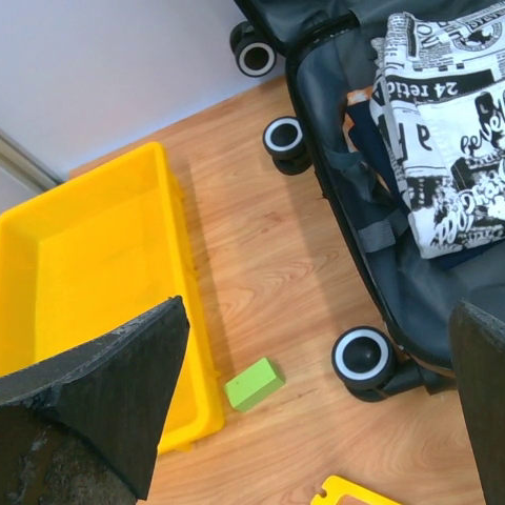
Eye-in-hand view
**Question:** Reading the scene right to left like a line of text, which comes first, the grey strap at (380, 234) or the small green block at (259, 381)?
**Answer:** the grey strap

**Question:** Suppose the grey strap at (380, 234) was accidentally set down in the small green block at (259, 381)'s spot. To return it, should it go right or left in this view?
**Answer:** right

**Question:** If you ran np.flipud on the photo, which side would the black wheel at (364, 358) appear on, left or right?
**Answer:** right

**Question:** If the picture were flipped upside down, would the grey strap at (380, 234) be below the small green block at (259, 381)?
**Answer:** yes

